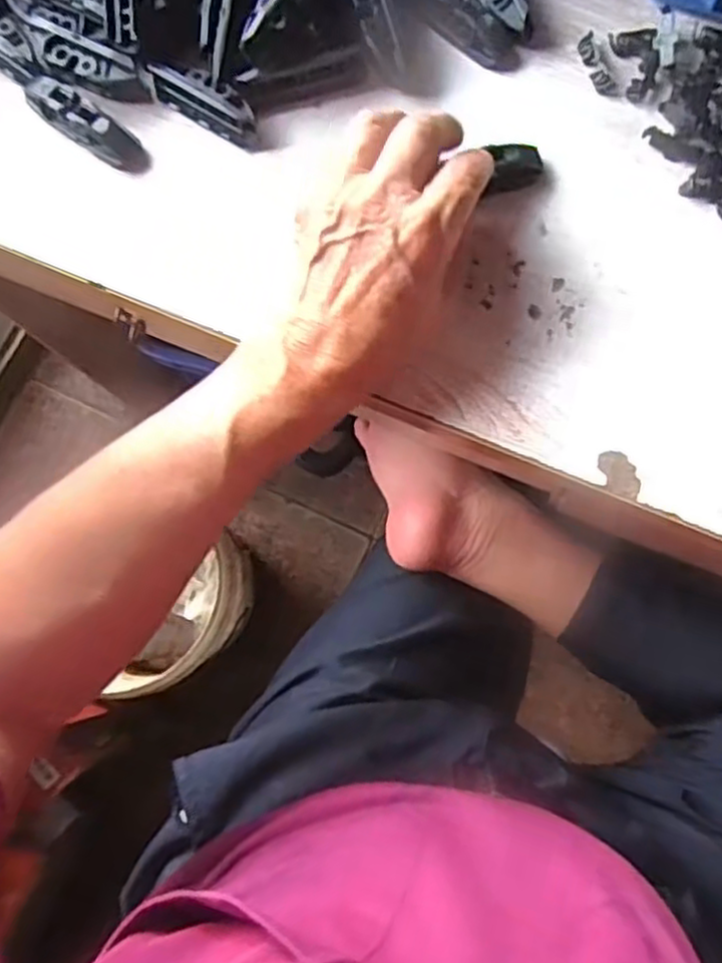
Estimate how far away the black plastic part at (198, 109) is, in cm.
39.8
